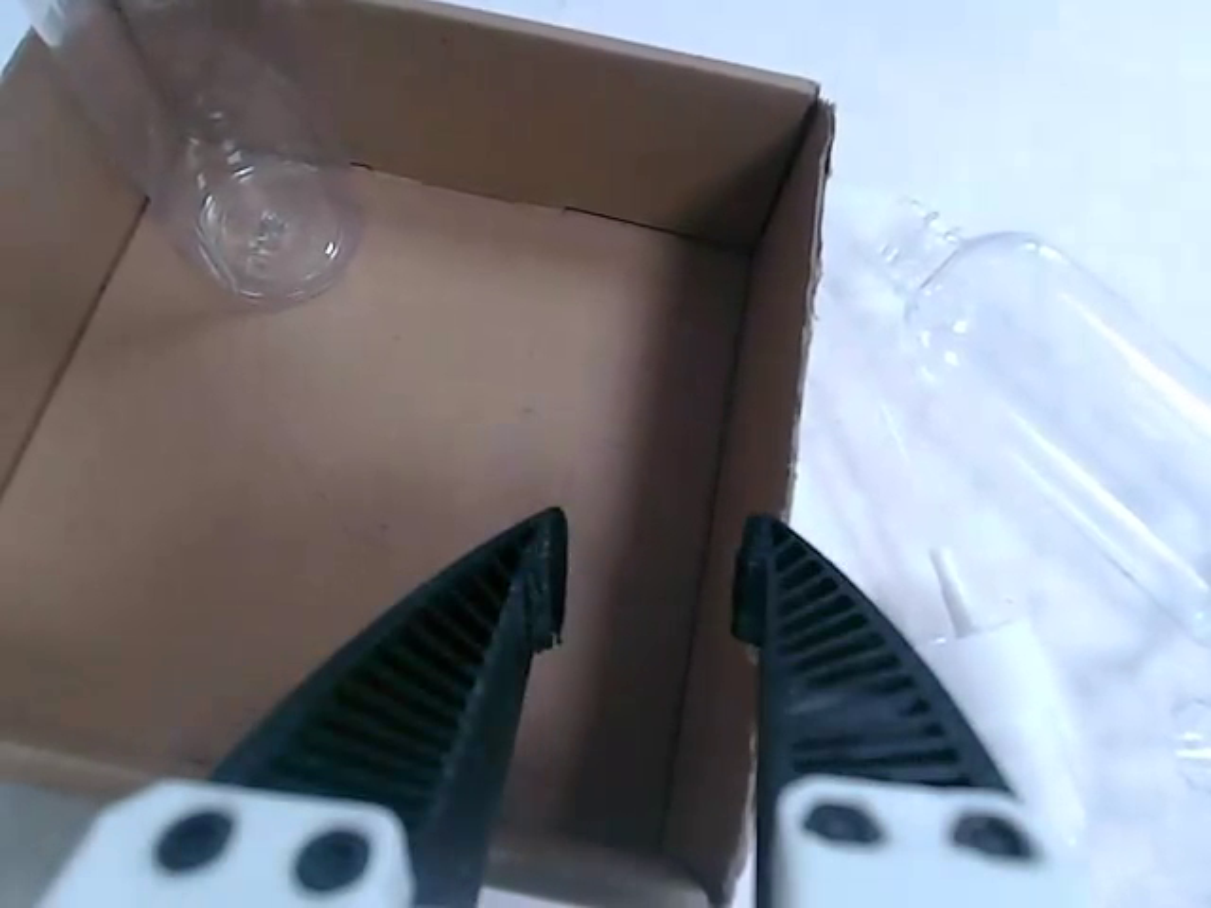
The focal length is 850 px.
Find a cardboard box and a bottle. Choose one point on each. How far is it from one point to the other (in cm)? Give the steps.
Cardboard box: at (564, 322), depth ≈ 21.2 cm
Bottle: at (192, 93), depth ≈ 19.6 cm
Offset across the image ≈ 9.7 cm
Depth offset = 21.2 - 19.6 = 1.6 cm
Total distance = √(offset across the image² + depth offset²) = √(9.7² + 1.6²) = 9.8 cm
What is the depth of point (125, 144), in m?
0.19
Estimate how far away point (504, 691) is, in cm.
10.8
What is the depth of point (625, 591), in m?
0.19
